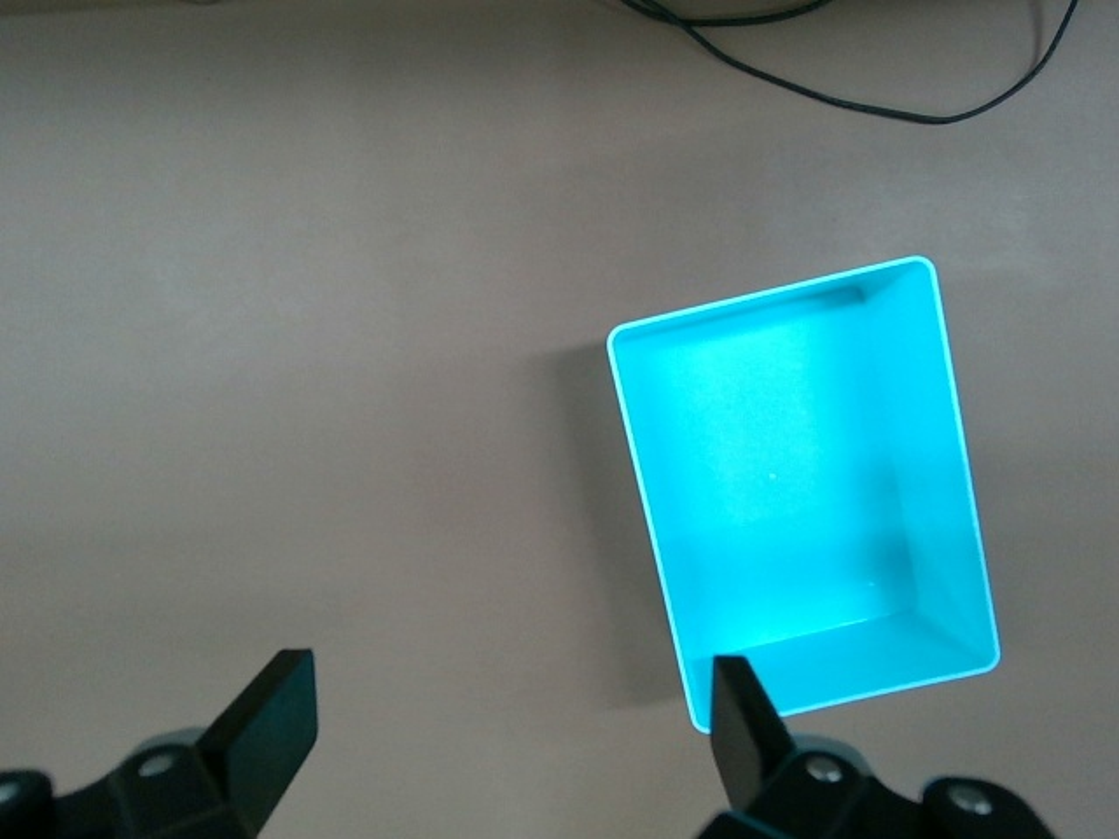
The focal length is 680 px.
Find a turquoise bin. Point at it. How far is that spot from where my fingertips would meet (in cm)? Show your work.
Where the fingertips would meet: pixel (519, 668), depth ≈ 16.4 cm
Turquoise bin: pixel (785, 472), depth ≈ 59.3 cm
Ahead = object depth − fingertip depth = 59.3 − 16.4 = 42.9 cm
Right of the fingertips ≈ 20.6 cm
Down from the fingertips ≈ -1.5 cm
Straight-line distance = √(ahead² + right² + down²) = √(42.9² + 20.6² + (-1.5)²) = 47.6 cm
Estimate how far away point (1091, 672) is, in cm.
61.3
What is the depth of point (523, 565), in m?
0.60
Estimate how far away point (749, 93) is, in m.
0.56
